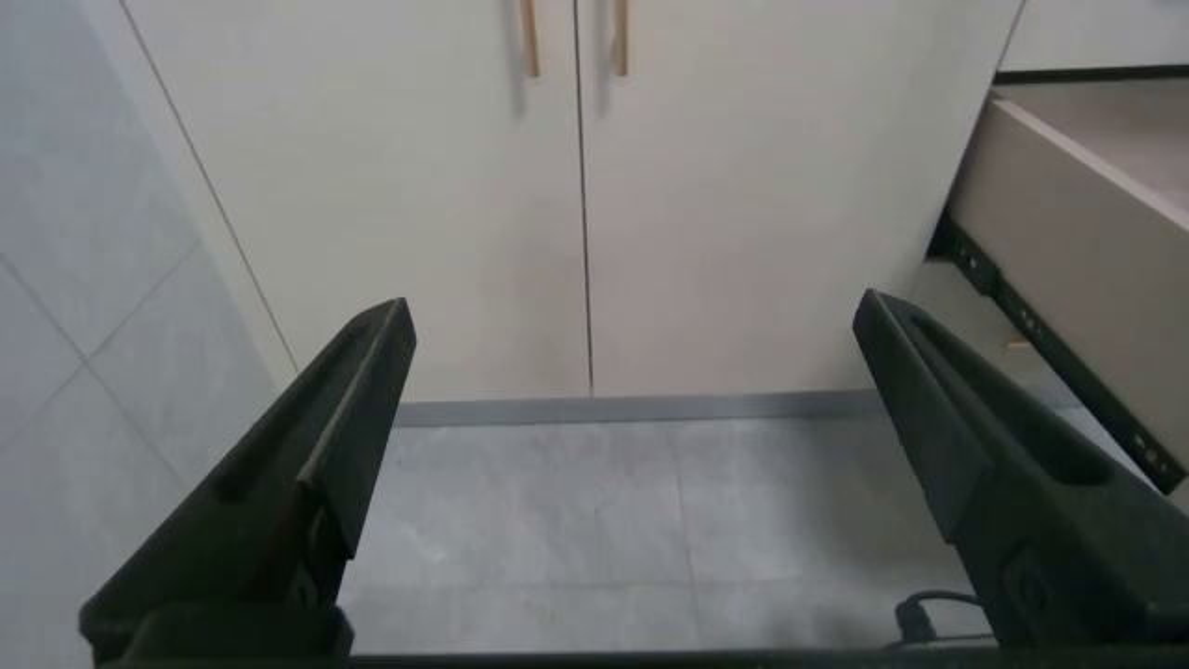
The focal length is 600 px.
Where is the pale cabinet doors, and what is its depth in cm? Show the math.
Pixel: (745, 186)
Opposite edges: (586, 197), (944, 197)
Size in the image = 944 - 586 = 358 px
Physical size ≈ 41.4 cm
Distance = focal length × physical size / size in the image = 600 × 41.4 / 358 = 69.4 cm
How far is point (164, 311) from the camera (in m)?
0.641
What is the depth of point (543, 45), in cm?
57.4
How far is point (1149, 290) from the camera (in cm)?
45.1
